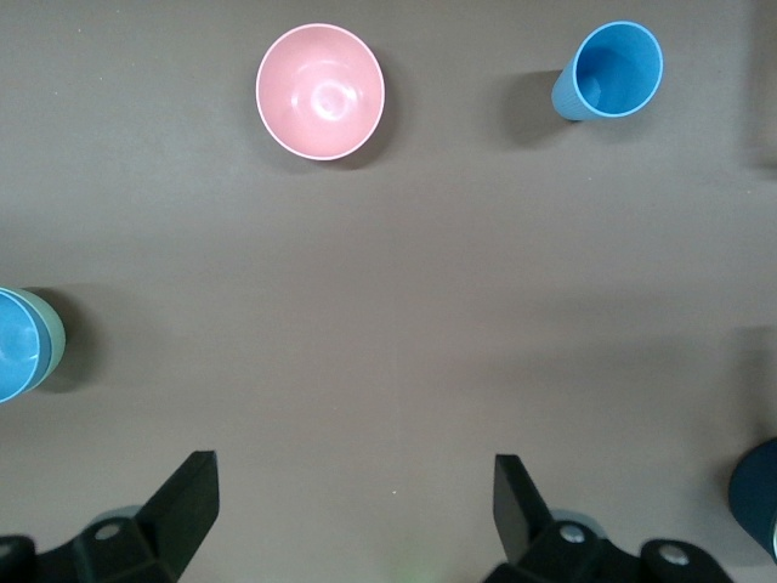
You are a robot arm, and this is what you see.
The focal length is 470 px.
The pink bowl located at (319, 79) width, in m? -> My estimate is 0.132 meters.
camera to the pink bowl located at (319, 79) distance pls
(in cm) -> The pink bowl located at (319, 79) sits about 52.0 centimeters away.
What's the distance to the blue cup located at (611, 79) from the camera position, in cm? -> It's roughly 50.2 centimeters from the lens.
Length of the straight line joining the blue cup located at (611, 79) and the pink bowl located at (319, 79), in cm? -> roughly 31.7 centimeters
